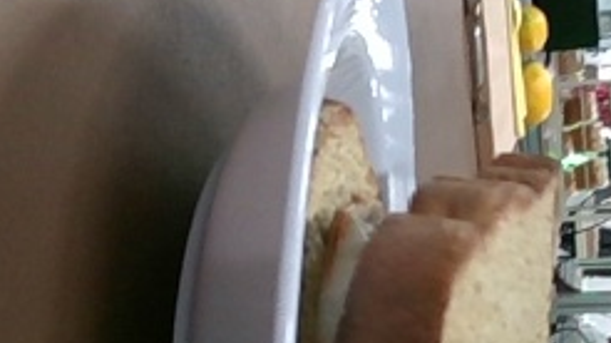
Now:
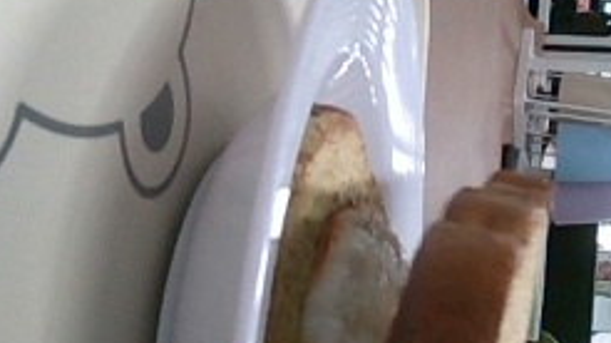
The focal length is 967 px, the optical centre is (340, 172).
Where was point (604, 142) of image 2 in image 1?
out of view
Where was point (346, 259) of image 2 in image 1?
moved
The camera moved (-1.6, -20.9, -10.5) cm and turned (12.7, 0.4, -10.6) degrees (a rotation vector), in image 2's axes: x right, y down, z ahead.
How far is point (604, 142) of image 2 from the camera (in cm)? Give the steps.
Same point in image 1: out of view, so can't triangulate
Depth by eye ≈ 123.2 cm
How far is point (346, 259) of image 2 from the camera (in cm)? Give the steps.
Same point in image 1: it moved, so can't triangulate
Depth by eye ≈ 18.9 cm
